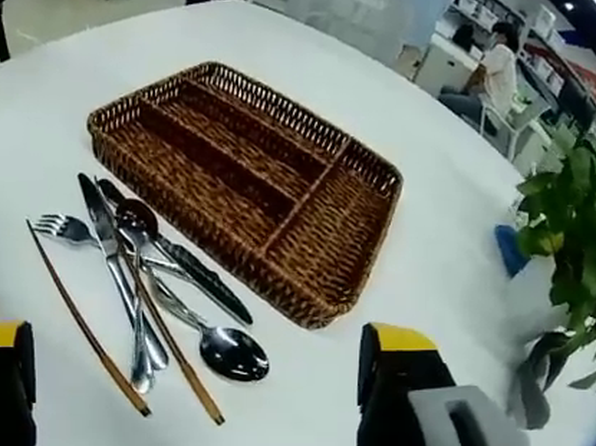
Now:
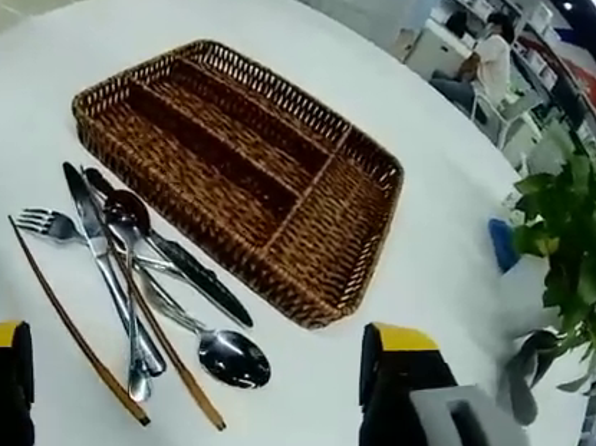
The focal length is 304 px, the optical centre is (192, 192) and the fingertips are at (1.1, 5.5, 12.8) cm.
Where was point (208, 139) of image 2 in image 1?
[213, 153]
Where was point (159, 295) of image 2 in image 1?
[164, 294]
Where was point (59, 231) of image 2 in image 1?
[73, 233]
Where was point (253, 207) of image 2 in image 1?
[255, 214]
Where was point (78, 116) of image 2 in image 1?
[92, 132]
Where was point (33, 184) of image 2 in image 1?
[49, 191]
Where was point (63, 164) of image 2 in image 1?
[79, 174]
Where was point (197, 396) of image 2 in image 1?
[197, 390]
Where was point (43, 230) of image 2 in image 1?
[59, 232]
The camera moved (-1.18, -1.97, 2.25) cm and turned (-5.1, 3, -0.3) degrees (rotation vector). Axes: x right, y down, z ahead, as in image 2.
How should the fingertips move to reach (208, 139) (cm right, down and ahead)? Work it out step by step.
Match in image 1: (213, 153)
Lens distortion: small
Without the rotation = (213, 153) rotated by (5.1, -3, 0.3) degrees = (198, 125)
Disparity in y = 125 − 139 = -14 px
Pixels from centre = 125 − 192 = -67 px
Depth = (focal length × move down − pixels from centre × move ahead) / disparity = (304 × (-1.97) − (-67) × 2.25) / (-14) = (-598.88 − (-150.75)) / (-14) = -448.13 / (-14) = 32.0 cm
Right of the camera = (x − centre x) × depth / focal length = (208 − 192) × 32.0 / 304 = 1.7 cm
Down from the camera = (y − centre y) × depth / focal length = (139 − 192) × 32.0 / 304 = -5.6 cm
Offset = (right, down, depth) − fingertips = (1.7, -5.6, 32.0) − (1.1, 5.5, 12.8) = (0.6, -11.1, 19.2) cm
Between the fingers? no
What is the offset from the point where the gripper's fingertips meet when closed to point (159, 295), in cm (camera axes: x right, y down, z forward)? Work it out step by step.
Match in image 1: (164, 294)
Lens distortion: small
Without the rotation = (164, 294) rotated by (5.1, -3, 0.3) degrees = (148, 265)
Disparity in y = 265 − 295 = -30 px
Pixels from centre = 265 − 192 = 73 px
Depth = (focal length × move down − pixels from centre × move ahead) / disparity = (304 × (-1.97) − 73 × 2.25) / (-30) = (-598.88 − 164.25) / (-30) = -763.13 / (-30) = 25.4 cm
Right of the camera ≈ -2.9 cm
Down from the camera ≈ 9.1 cm
Offset = (right, down, depth) − fingertips = (-2.9, 9.1, 25.4) − (1.1, 5.5, 12.8) = (-4.0, 3.6, 12.6) cm
Between the fingers? no
